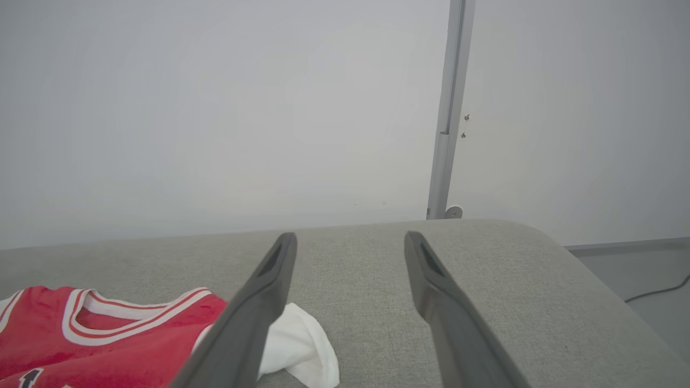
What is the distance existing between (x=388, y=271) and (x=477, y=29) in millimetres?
492

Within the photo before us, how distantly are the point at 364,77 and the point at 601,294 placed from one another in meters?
0.468

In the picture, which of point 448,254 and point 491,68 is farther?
point 491,68

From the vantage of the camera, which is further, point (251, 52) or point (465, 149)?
point (465, 149)

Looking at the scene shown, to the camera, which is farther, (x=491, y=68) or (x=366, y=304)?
(x=491, y=68)

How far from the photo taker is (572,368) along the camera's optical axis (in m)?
0.231

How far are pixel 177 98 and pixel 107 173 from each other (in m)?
0.224

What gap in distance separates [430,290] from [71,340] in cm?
36.8

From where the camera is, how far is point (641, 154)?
68.2 cm

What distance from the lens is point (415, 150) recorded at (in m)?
0.567

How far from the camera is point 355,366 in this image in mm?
237

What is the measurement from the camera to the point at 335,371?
0.751 feet

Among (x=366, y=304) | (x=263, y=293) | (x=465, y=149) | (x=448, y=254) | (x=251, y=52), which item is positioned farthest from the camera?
(x=465, y=149)

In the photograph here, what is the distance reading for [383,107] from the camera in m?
0.523

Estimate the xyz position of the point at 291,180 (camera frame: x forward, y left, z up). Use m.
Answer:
(0.570, 0.111, 0.027)

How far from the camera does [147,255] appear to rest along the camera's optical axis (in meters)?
0.402

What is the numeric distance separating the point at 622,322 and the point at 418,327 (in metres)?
0.224

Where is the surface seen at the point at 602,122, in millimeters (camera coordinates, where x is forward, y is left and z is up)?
(630, -627, 172)

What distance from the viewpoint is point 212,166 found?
0.541 m

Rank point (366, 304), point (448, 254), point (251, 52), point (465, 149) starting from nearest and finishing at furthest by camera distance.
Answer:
1. point (366, 304)
2. point (448, 254)
3. point (251, 52)
4. point (465, 149)

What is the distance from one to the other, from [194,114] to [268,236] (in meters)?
0.274

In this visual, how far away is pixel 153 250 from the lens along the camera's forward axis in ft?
1.352

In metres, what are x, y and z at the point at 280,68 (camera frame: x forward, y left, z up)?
(0.476, 0.114, 0.222)
